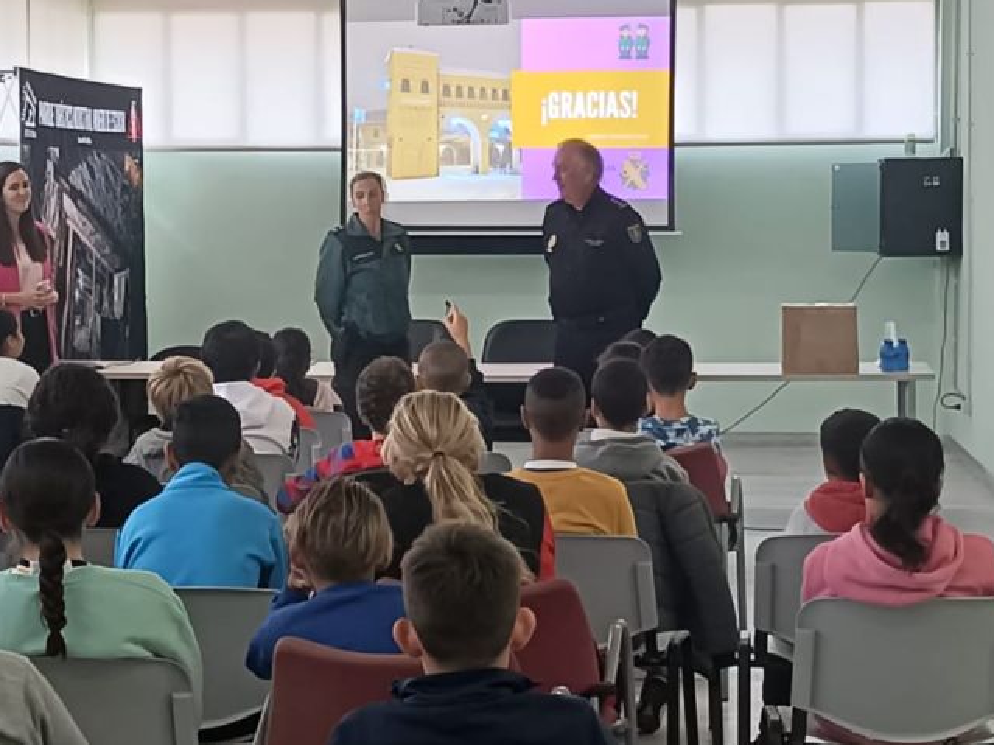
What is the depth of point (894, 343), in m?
8.67
